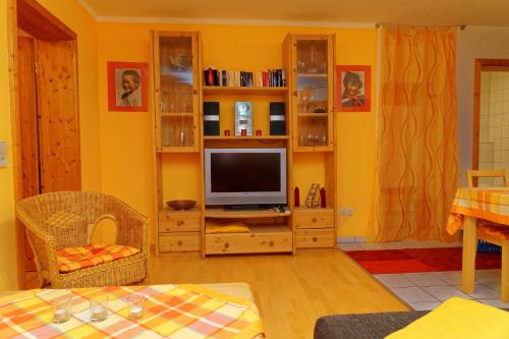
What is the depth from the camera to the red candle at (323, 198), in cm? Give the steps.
Opposite edges: (322, 187), (323, 207)
Real span across the line of sight ≈ 21.5 cm
Apparent span = √((323 − 322)² + (207 − 187)²) = 20 px
Focal length ≈ 360 px
Distance from the camera = focal length × real span / apparent span = 360 × 21.5 / 20 = 387.0 cm
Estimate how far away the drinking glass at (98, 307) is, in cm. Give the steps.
Opposite edges: (99, 295), (99, 322)
Real span across the line of sight ≈ 7.6 cm
Apparent span = 322 − 295 = 27 px
Distance from the camera = focal length × real span / apparent span = 360 × 7.6 / 27 = 101.3 cm
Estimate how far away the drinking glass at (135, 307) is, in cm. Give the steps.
Opposite edges: (136, 293), (136, 318)
Real span across the line of sight ≈ 7.5 cm
Apparent span = 318 − 293 = 25 px
Distance from the camera = focal length × real span / apparent span = 360 × 7.5 / 25 = 108.0 cm
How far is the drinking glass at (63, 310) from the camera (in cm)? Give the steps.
Opposite edges: (63, 294), (61, 323)
Real span across the line of sight ≈ 8.4 cm
Apparent span = √((63 − 61)² + (323 − 294)²) = 29 px
Distance from the camera = focal length × real span / apparent span = 360 × 8.4 / 29 = 104.3 cm
